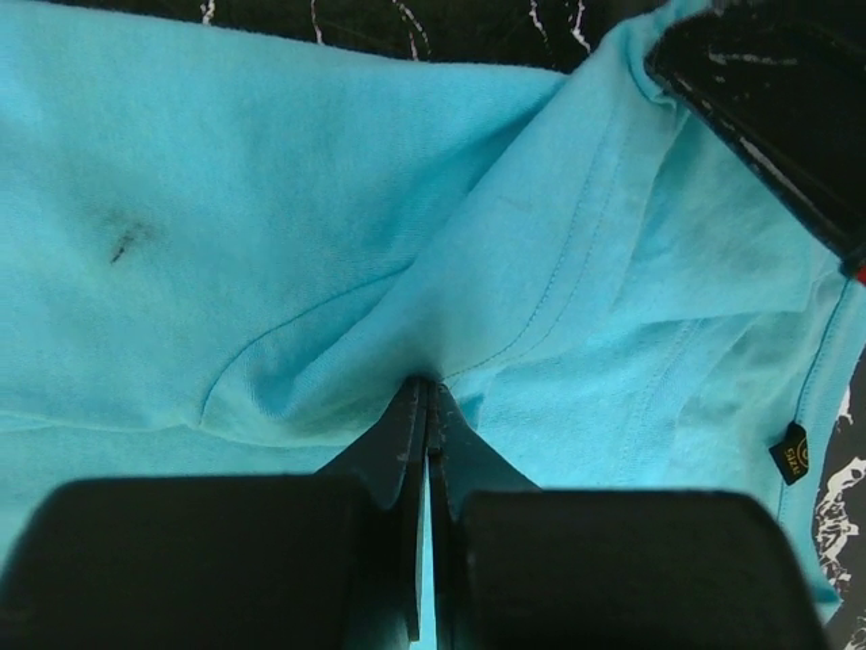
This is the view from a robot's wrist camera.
Should the camera swing left or right to bring the small black size tag located at (792,452) toward the centre of the view?
right

To get the turquoise cloth located at (260,229) centred in the shot as soon as possible, should the camera turn left or right?
left

If I push the small black size tag located at (792,452) from its left side, will it move toward the centre or away from the centre of the photo?
away from the centre

Which half of the photo should I crop off to keep the part of the turquoise cloth located at (260,229), left or right?
right

